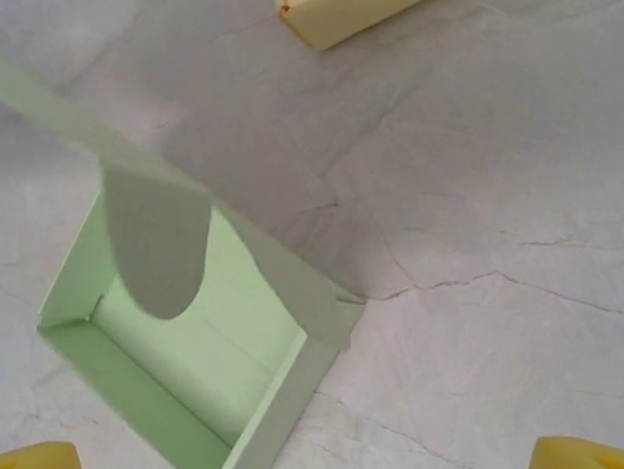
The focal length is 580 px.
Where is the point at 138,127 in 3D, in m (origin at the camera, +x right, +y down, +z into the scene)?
(-0.106, -0.065, 0.354)

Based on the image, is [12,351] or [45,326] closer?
[45,326]

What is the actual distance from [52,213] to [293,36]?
19.6 cm

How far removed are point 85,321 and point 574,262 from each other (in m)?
0.264

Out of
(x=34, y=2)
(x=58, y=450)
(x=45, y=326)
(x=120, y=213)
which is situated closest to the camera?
(x=58, y=450)

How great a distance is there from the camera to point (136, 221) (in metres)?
0.119

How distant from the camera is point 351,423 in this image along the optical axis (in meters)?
0.270

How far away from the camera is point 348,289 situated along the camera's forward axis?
27.7 cm

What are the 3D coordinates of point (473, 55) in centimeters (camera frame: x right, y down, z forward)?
(7.4, -8.2, 27.0)

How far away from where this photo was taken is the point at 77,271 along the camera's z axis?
31.8cm

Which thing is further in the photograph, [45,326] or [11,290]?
[11,290]

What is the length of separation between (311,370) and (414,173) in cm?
10.3

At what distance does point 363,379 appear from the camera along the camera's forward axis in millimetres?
270

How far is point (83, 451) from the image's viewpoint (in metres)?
0.337

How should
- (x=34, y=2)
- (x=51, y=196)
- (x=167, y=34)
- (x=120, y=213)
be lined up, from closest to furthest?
(x=120, y=213), (x=167, y=34), (x=51, y=196), (x=34, y=2)

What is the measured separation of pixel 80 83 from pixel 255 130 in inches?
5.75

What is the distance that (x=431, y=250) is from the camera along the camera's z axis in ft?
0.871

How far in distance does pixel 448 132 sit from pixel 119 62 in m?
0.221

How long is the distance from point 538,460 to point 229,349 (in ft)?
0.752

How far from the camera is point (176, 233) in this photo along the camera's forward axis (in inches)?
5.17

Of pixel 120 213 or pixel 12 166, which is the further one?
pixel 12 166

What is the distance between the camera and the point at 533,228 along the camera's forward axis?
0.248 meters

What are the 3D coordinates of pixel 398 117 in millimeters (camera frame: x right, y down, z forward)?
(41, -56, 282)
